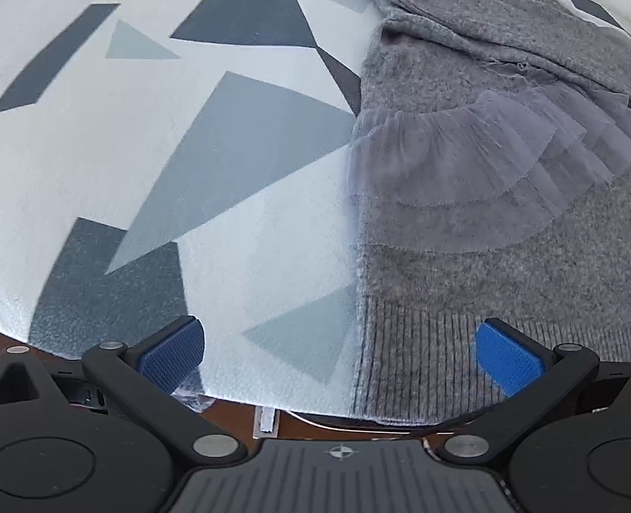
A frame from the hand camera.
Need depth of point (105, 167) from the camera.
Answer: Looks like 204 mm.
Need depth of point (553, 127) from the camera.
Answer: Looks like 268 mm.
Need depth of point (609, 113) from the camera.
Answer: Looks like 304 mm.
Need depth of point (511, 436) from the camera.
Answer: Looks like 64 mm.
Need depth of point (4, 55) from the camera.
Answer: Looks like 221 mm.
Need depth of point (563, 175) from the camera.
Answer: Looks like 258 mm.
